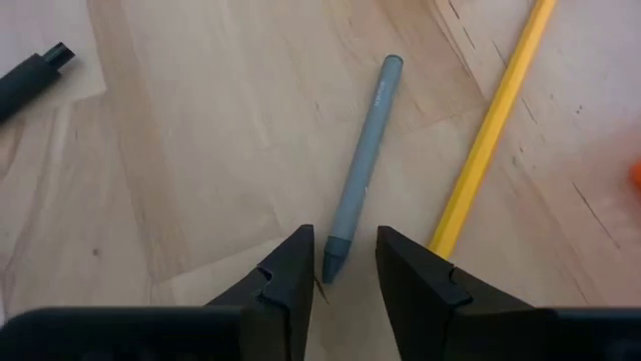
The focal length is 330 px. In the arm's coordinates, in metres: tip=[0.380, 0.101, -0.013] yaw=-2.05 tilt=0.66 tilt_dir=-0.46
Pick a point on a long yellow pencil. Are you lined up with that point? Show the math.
Long yellow pencil: at (492, 130)
Spot straight below the gripper: (350, 239)
Offset right in the picture: about 0.054 m
Offset up in the picture: about 0.039 m
Picture right, in the arm's axes = (cos(yaw), sin(yaw)) = (cos(-2.05), sin(-2.05)) = (-0.461, -0.887)
Picture up, in the arm's axes = (-sin(yaw), cos(yaw)) = (0.887, -0.461)
Move = offset right * picture right + offset up * picture up = 0.054 * (-0.461, -0.887) + 0.039 * (0.887, -0.461) = (0.010, -0.066) m
New position = tip + move = (0.380, 0.101) + (0.010, -0.066) = (0.390, 0.035) m
Length of the move = sqrt(0.010^2 + (-0.066)^2) = 0.067 m
Lined up (within 0.02 m)? 0.067 >= 0.02, so no
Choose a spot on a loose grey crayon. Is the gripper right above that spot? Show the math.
Loose grey crayon: at (362, 159)
Spot straight below the gripper: (350, 239)
Offset right in the picture: about 0.006 m
Offset up in the picture: about 0.028 m
Picture right, in the arm's axes = (cos(yaw), sin(yaw)) = (cos(-2.05), sin(-2.05)) = (-0.461, -0.887)
Picture up, in the arm's axes = (-sin(yaw), cos(yaw)) = (0.887, -0.461)
Move = offset right * picture right + offset up * picture up = 0.006 * (-0.461, -0.887) + 0.028 * (0.887, -0.461) = (0.022, -0.018) m
New position = tip + move = (0.380, 0.101) + (0.022, -0.018) = (0.402, 0.083) m
Length of the move = sqrt(0.022^2 + (-0.018)^2) = 0.028 m
Lined up (within 0.02 m)? 0.028 >= 0.02, so no
